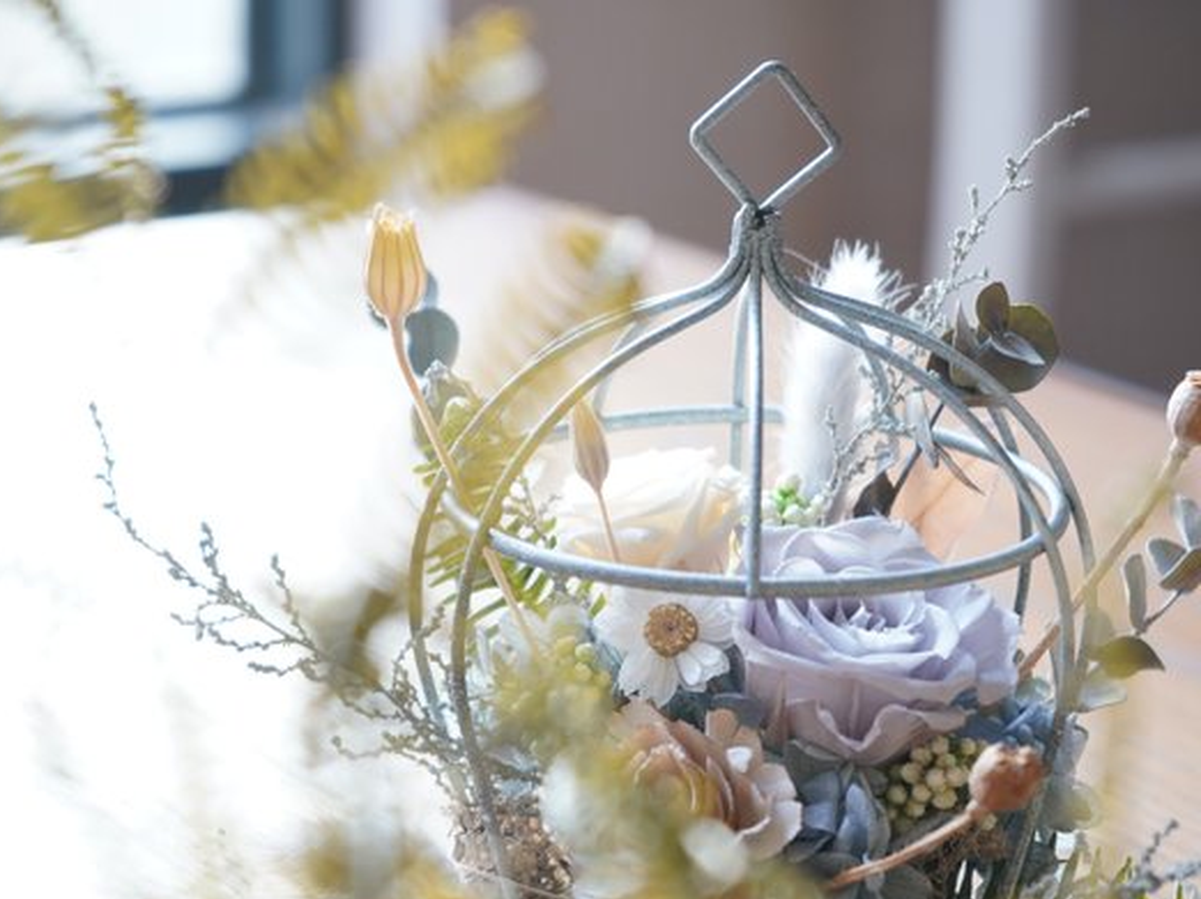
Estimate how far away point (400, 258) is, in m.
1.007
